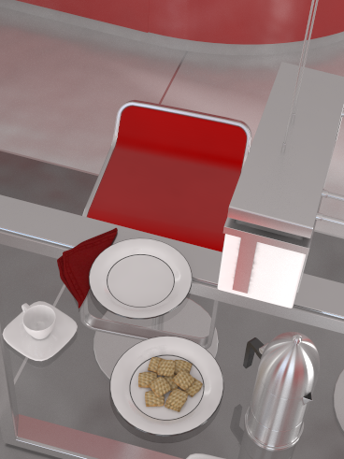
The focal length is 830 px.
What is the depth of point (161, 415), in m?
1.581
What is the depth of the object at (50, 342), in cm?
163.2
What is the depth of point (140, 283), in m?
1.753
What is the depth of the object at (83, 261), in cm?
177.3
